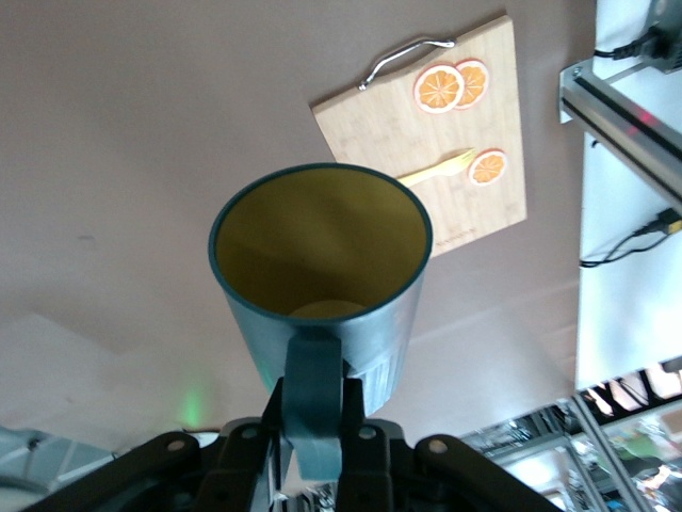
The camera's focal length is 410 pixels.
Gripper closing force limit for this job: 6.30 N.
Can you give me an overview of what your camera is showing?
A teal cup with a yellowish inside is close to the camera, above a plain light-coloured surface. Behind it lies a wooden board with a metal handle, with orange slices and a pale yellow fork on it. Metal framing, black cables and some clutter are visible along the right side.
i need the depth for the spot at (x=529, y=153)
59.5 centimeters
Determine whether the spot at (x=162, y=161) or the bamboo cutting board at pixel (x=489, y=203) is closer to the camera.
the spot at (x=162, y=161)
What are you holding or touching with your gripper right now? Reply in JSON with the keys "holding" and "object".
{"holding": true, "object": "teal cup, gripped by its handle"}
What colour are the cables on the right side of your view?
The cables are black.
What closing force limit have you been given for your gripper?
6.30 N
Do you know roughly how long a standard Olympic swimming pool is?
An Olympic swimming pool is 50 metres long.
